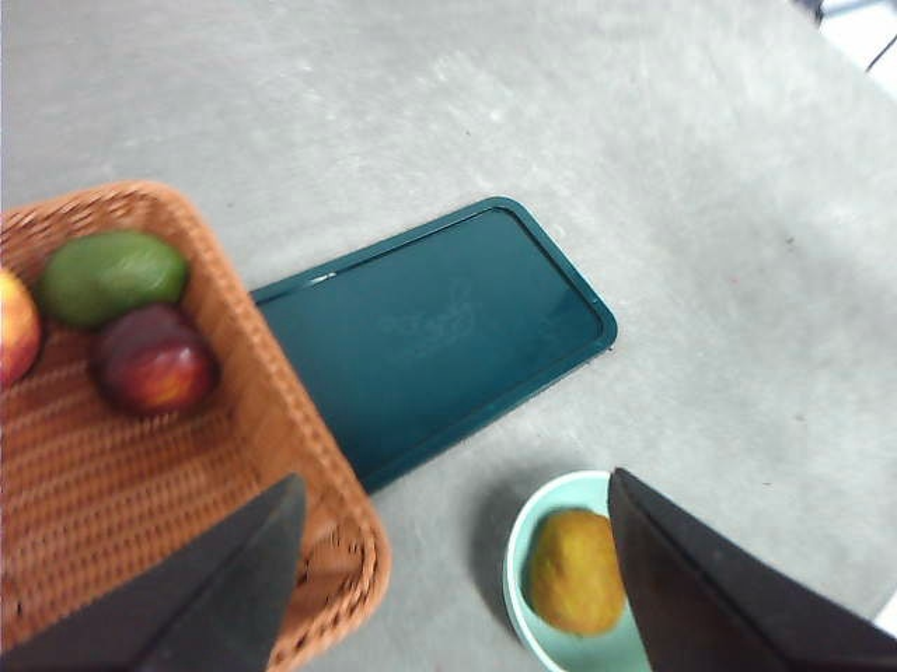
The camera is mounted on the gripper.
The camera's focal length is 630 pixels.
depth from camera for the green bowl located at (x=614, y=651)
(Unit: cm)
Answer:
roughly 37.7 cm
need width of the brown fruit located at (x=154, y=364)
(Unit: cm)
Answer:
roughly 5.8 cm
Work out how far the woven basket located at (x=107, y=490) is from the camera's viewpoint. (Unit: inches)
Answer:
roughly 13.8 in
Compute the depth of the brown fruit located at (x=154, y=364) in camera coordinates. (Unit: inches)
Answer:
roughly 13.3 in
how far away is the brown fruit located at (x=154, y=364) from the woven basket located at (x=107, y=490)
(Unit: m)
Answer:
roughly 0.078 m
